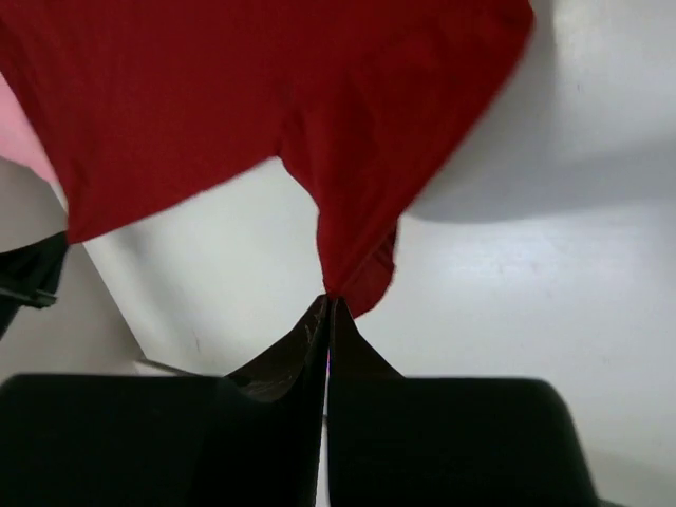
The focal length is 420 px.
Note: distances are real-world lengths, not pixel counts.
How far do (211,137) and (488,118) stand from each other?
0.214 meters

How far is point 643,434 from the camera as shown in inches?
9.65

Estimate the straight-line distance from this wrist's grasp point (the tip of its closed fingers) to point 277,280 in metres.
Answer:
0.265

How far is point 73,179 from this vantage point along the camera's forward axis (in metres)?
0.479

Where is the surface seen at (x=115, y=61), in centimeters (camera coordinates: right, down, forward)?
(-20.2, -16.5, 35.8)

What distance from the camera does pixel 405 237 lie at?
0.945 feet

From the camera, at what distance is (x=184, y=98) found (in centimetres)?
32.6

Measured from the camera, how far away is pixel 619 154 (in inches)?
7.47

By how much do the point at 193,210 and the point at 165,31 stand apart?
0.186m

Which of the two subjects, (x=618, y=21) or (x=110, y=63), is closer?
(x=618, y=21)

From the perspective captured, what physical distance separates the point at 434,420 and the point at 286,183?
1.035 feet

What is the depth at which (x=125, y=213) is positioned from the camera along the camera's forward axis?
460 millimetres

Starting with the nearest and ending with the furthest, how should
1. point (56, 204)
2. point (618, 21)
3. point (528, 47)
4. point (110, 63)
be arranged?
point (618, 21) → point (528, 47) → point (110, 63) → point (56, 204)

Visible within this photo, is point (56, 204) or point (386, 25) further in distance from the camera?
point (56, 204)

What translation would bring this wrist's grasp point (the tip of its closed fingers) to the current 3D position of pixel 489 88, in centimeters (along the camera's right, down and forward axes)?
(7.6, -9.9, 5.3)

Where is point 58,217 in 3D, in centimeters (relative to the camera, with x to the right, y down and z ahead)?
(-54.1, -6.3, 76.8)

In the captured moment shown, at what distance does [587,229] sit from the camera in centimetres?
21.3

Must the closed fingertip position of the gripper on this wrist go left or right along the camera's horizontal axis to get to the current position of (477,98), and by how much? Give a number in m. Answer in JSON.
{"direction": "right", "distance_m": 0.071}

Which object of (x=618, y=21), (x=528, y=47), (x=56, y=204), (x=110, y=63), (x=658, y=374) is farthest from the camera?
(x=56, y=204)

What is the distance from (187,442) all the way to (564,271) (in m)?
0.240

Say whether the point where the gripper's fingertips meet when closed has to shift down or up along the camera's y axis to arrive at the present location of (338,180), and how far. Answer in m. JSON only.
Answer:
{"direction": "up", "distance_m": 0.062}

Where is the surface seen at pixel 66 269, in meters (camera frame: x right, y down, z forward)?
(-0.524, 0.036, 0.764)

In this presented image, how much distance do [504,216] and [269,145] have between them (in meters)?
0.166

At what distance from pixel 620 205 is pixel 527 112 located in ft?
0.209

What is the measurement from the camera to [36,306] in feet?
1.684

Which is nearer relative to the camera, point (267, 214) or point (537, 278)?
point (537, 278)

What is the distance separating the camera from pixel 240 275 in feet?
1.464
